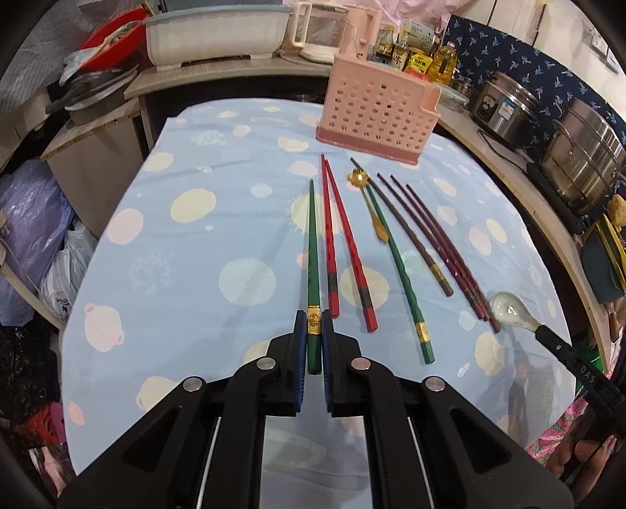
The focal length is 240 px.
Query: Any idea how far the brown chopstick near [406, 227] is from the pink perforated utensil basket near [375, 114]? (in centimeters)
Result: approx. 18.4 centimetres
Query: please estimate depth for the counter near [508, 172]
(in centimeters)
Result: approx. 45.3 centimetres
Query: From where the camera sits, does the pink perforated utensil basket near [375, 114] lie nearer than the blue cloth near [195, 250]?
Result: no
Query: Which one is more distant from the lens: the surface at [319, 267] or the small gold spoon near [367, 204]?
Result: the small gold spoon near [367, 204]
